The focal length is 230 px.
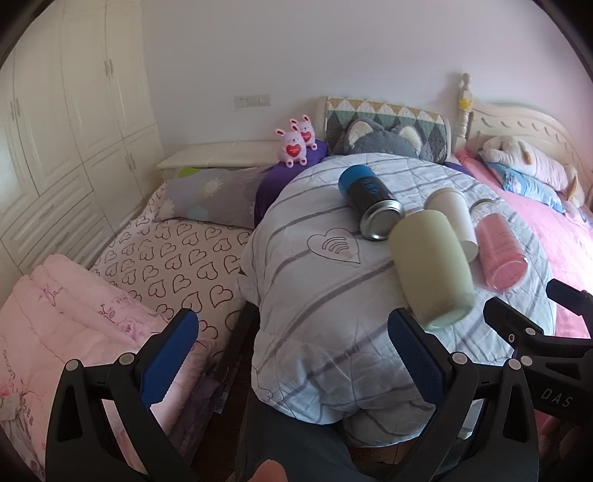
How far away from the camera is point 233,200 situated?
1035mm

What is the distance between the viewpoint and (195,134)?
62.54 inches

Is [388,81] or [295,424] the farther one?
[388,81]

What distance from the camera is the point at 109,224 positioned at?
1.36m

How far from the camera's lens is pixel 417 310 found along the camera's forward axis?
182 millimetres

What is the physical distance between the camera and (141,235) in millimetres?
1060

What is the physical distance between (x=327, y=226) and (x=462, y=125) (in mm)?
1333

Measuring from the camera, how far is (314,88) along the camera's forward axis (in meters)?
1.15

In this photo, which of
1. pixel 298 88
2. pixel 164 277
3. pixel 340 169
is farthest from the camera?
pixel 298 88

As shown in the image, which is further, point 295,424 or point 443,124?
point 443,124

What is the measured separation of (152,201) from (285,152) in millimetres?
1007

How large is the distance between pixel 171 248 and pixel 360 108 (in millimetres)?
1195

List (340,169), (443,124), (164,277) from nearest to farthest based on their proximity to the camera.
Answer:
(340,169) → (164,277) → (443,124)

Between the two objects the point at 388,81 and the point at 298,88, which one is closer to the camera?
the point at 388,81

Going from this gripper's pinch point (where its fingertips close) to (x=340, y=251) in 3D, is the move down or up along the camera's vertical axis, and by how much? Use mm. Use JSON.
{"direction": "up", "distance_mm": 27}

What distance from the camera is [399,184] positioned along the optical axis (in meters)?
0.42

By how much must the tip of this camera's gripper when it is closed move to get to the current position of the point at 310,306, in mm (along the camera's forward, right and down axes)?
(104, 20, 31)

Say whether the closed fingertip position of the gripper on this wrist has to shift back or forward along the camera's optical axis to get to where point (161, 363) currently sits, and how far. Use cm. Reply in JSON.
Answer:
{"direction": "back", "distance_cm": 6.2}

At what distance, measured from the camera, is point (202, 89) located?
51.44 inches

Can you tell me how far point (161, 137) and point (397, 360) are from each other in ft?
7.39

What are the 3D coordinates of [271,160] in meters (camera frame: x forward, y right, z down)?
(1.196, -0.113, -0.463)

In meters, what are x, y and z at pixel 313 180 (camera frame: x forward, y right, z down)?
(0.430, 0.042, -0.124)

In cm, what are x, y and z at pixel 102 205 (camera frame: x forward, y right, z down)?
(126.2, -141.8, -29.5)

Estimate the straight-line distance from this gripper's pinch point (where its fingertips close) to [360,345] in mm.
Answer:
113

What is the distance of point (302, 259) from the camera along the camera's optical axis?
0.28 meters

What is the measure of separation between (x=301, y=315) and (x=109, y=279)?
107.9 centimetres

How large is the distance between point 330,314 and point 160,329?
1.597 feet
